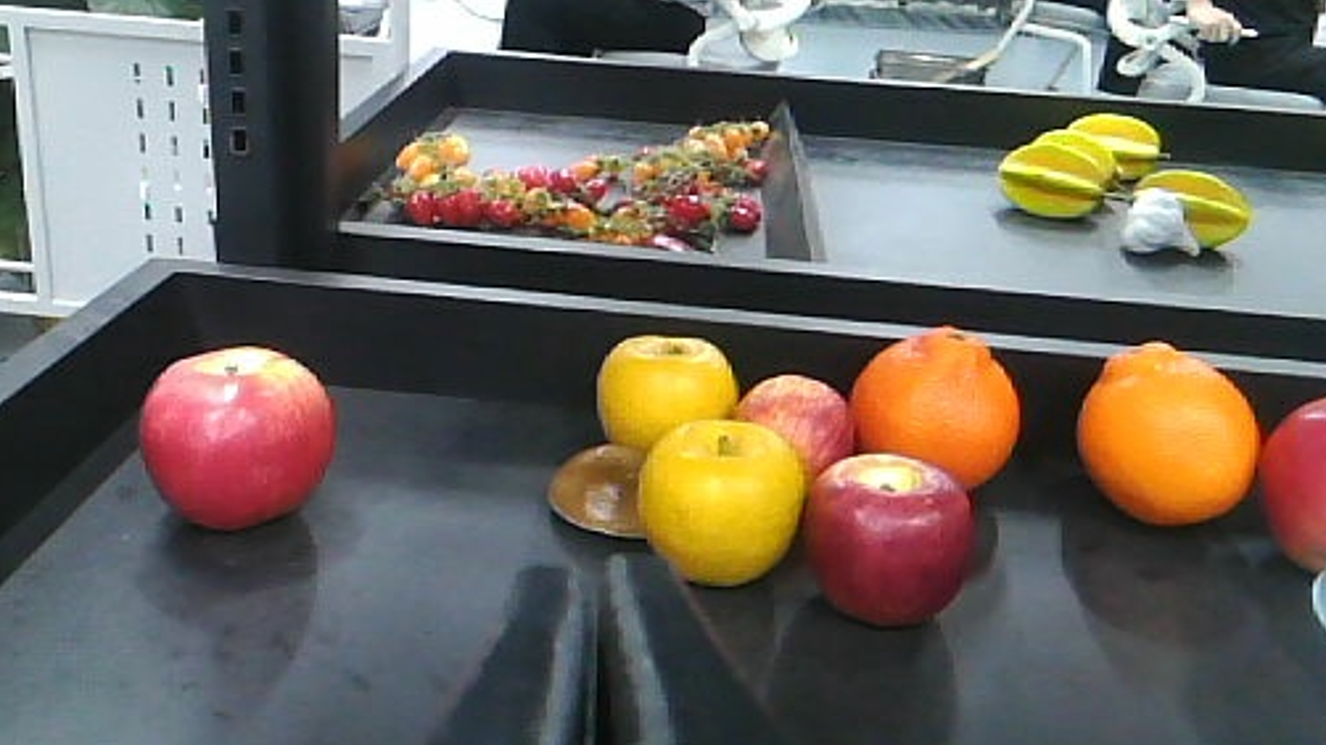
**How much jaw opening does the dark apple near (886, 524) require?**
77 mm

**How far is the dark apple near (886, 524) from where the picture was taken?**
About 589 mm.

